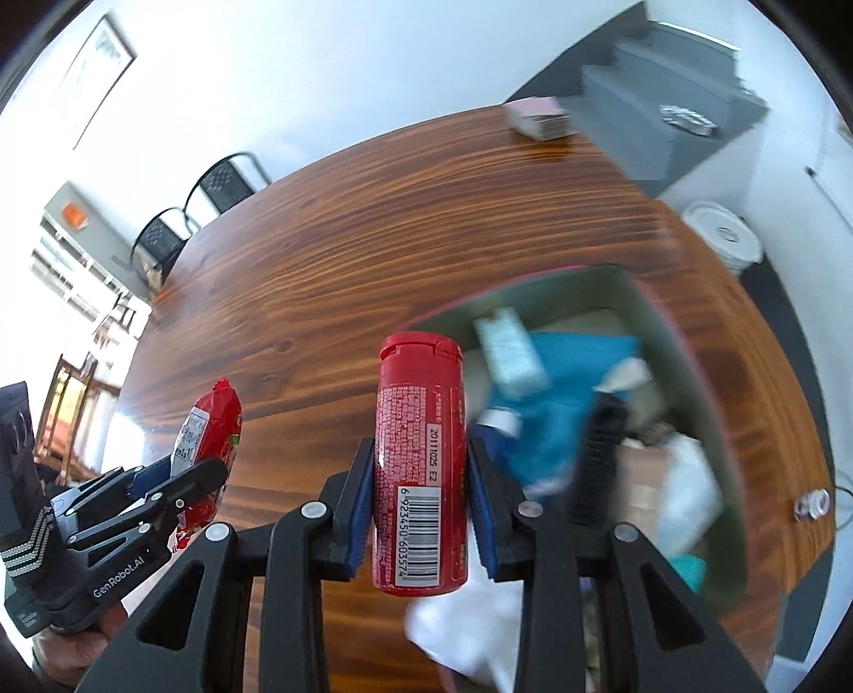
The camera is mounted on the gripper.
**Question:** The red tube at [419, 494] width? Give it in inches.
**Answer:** Around 1.1 in, I'd say.

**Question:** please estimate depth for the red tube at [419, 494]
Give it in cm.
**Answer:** I'd estimate 9.0 cm.

